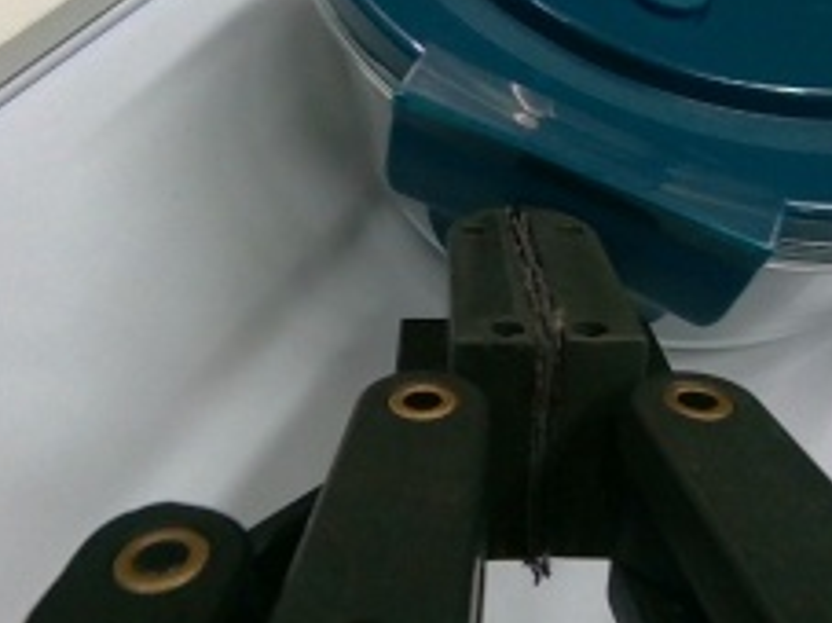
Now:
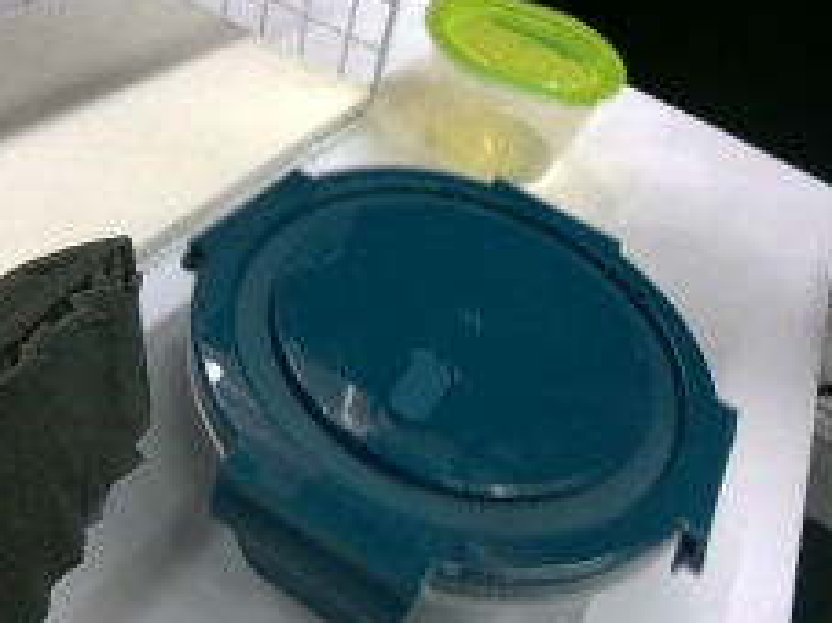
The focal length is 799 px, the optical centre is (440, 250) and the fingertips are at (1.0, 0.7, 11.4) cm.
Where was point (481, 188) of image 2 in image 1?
out of view
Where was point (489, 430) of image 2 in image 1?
[803, 17]
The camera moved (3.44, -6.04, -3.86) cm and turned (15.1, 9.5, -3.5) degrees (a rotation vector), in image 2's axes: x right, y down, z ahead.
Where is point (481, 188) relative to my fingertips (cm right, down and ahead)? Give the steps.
In image 1: out of view, so can't triangulate
Depth by eye ≈ 27.0 cm
Right of the camera = (x − centre x) × depth ÷ focal length = (481 − 440) × 27.0 ÷ 799 = 1.4 cm
Down from the camera = (y − centre y) × depth ÷ focal length = (188 − 250) × 27.0 ÷ 799 = -2.1 cm
Offset = (right, down, depth) − fingertips = (1.4, -2.1, 27.0) − (1.0, 0.7, 11.4) = (0.4, -2.8, 15.6) cm
Is that point where the fingertips would close? no
